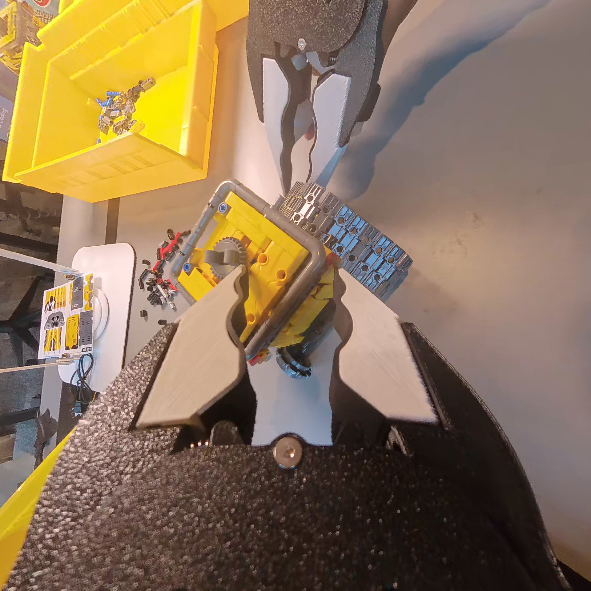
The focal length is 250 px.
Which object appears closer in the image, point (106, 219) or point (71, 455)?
point (71, 455)

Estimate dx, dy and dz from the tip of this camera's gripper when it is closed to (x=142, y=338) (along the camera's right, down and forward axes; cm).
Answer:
(-21.7, 7.5, 19.8)

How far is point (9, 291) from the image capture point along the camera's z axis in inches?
82.41

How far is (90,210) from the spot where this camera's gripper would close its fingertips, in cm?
48.0

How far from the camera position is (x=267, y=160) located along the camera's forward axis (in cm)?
29.4

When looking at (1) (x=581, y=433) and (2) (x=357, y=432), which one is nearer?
(2) (x=357, y=432)

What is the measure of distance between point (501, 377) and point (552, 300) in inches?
2.59

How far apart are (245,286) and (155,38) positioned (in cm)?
43.4

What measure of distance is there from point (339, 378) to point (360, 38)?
18.9cm

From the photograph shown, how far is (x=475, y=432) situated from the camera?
6.0 cm

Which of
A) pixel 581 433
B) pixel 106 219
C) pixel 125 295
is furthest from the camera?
pixel 106 219

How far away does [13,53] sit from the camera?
1.202 ft

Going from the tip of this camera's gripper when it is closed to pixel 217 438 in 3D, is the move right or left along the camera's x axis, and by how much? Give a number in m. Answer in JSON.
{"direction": "left", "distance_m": 0.018}

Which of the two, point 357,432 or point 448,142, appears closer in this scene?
point 357,432

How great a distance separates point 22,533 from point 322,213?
54.3cm

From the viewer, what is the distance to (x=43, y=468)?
0.785ft

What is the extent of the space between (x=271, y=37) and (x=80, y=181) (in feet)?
1.116

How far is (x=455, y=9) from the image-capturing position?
22.5 centimetres

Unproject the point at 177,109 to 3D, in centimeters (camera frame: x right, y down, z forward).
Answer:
(-17.3, -27.3, 36.4)

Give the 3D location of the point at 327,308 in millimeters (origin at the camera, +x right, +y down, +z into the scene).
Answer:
(25, 11, 196)

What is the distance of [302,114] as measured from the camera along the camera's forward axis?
0.718 ft

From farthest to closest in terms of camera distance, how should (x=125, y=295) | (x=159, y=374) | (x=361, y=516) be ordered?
(x=125, y=295)
(x=159, y=374)
(x=361, y=516)

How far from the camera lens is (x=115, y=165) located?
0.984 feet

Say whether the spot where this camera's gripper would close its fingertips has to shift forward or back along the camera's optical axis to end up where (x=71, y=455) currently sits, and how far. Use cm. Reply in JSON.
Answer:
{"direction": "back", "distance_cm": 9.8}

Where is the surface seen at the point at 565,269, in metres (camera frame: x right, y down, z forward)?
(0.193, -0.018, 0.177)

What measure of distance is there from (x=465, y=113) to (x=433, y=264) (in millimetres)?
133

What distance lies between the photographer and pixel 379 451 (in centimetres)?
5.2
